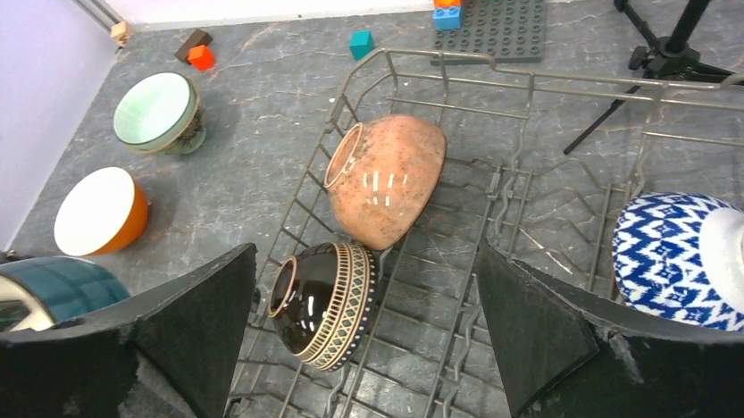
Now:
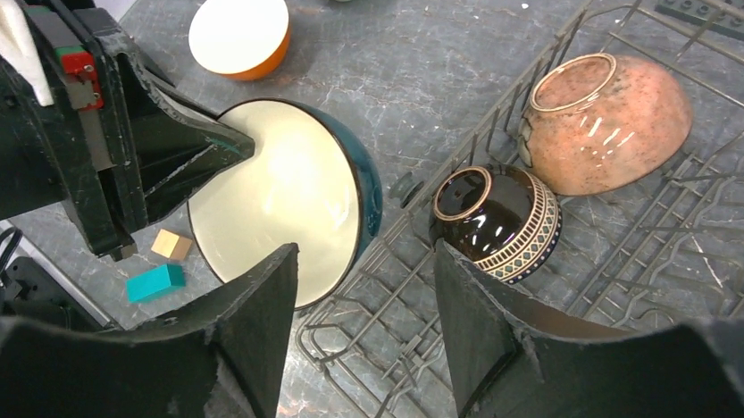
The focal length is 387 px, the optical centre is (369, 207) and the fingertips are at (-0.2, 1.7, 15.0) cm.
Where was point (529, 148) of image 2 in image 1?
[337, 221]
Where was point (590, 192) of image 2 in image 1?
[398, 239]
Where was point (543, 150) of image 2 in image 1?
[342, 219]
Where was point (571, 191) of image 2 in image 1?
[381, 245]
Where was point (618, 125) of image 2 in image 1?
[375, 177]
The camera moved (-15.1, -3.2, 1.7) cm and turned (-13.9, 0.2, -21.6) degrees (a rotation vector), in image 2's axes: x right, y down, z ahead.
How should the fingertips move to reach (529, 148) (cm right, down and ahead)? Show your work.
In image 1: (337, 221)
Lens distortion: small
With the camera's turn undone = (337, 221) rotated by (13.9, -0.2, 21.6) degrees = (350, 115)
Shift in x = 350 − 529 = -179 px
Pixels from centre = 350 − 369 = -19 px
Depth = (focal length × move right − pixels from centre × move ahead) ÷ shift = (387 × (-15.1) − (-19) × 1.7) ÷ (-179) = (-5843.7 − (-32.3)) ÷ (-179) = -5811.4 ÷ (-179) = 32.5 cm
Right of the camera = (x − centre x) × depth ÷ focal length = (529 − 369) × 32.5 ÷ 387 = 13.4 cm
Down from the camera = (y − centre y) × depth ÷ focal length = (148 − 207) × 32.5 ÷ 387 = -5.0 cm
Offset = (right, down, depth) − fingertips = (13.4, -5.0, 32.5) − (-0.2, 1.7, 15.0) = (13.6, -6.7, 17.5) cm
Would the fingertips close on that exact spot? no
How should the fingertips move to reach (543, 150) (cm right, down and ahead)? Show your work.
In image 1: (342, 219)
Lens distortion: small
With the camera's turn undone = (342, 219) rotated by (13.9, -0.2, 21.6) degrees = (355, 115)
Shift in x = 355 − 543 = -188 px
Pixels from centre = 355 − 369 = -14 px
Depth = (focal length × move right − pixels from centre × move ahead) ÷ shift = (387 × (-15.1) − (-14) × 1.7) ÷ (-188) = (-5843.7 − (-23.8)) ÷ (-188) = -5819.9 ÷ (-188) = 31.0 cm
Right of the camera = (x − centre x) × depth ÷ focal length = (543 − 369) × 31.0 ÷ 387 = 13.9 cm
Down from the camera = (y − centre y) × depth ÷ focal length = (150 − 207) × 31.0 ÷ 387 = -4.6 cm
Offset = (right, down, depth) − fingertips = (13.9, -4.6, 31.0) − (-0.2, 1.7, 15.0) = (14.1, -6.3, 16.0) cm
Would the fingertips close on that exact spot? no
